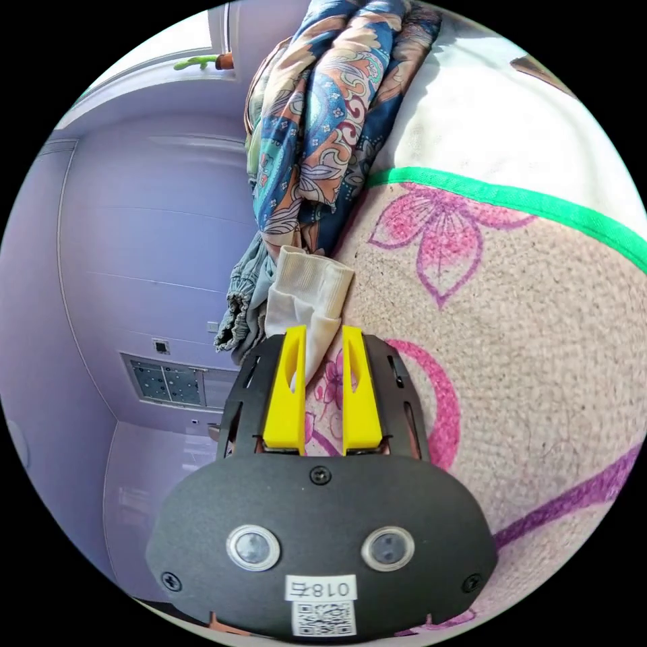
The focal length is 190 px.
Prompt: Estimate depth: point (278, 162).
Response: Point (278, 162) has a depth from the camera of 13.2 cm.

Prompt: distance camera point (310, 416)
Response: The picture puts point (310, 416) at a depth of 20.4 cm.

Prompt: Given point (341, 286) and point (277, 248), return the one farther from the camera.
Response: Of point (341, 286) and point (277, 248), the camera is farther from point (277, 248).

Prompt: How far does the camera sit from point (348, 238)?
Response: Relative to the camera, point (348, 238) sits at a depth of 18.0 cm.

